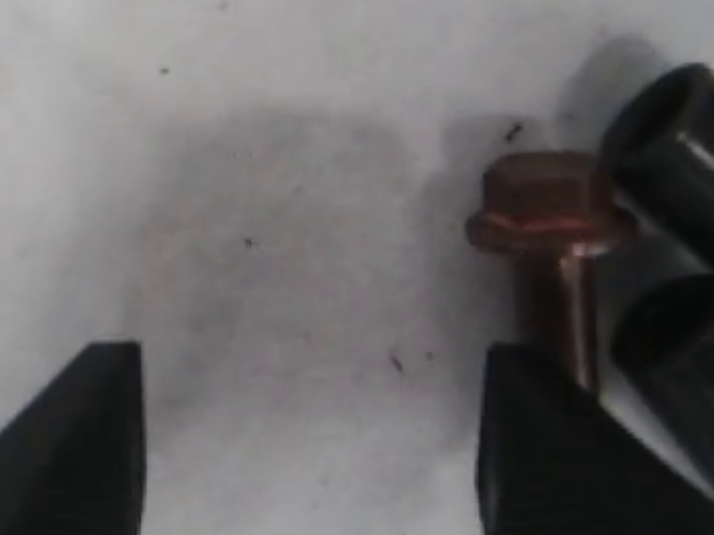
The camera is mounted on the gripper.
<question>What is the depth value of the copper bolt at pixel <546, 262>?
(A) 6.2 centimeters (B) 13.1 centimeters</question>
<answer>(B) 13.1 centimeters</answer>
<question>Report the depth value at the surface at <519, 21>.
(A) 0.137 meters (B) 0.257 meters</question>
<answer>(A) 0.137 meters</answer>
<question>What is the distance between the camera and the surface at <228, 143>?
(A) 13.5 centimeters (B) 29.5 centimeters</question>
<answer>(A) 13.5 centimeters</answer>
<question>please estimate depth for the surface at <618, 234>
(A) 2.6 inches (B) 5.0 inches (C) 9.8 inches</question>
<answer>(B) 5.0 inches</answer>
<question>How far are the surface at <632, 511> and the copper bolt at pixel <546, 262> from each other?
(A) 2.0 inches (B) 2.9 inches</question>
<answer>(A) 2.0 inches</answer>
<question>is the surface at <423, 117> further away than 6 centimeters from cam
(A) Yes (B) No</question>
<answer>(A) Yes</answer>
